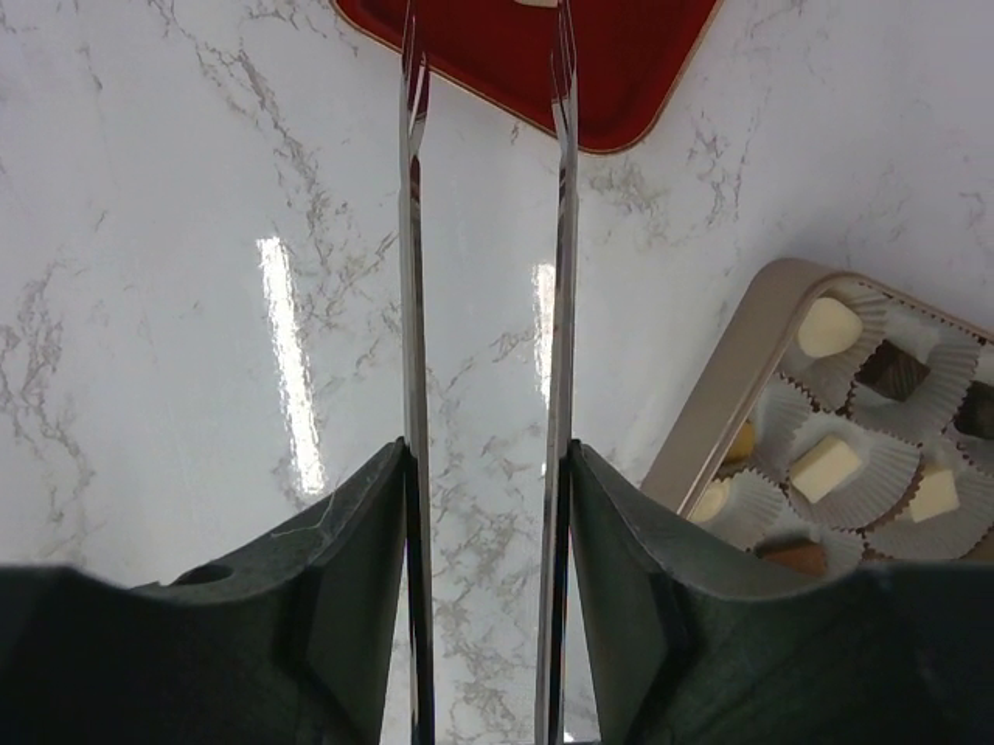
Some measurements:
To approach the white paper cup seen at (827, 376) from its side facing toward the gripper, should you come in from the left or right, in the camera's view?
[a] right
[b] left
Answer: [b] left
To get the white paper cup more centred, should the arm rotate the camera a bit left?
[a] no
[b] yes
Answer: [a] no
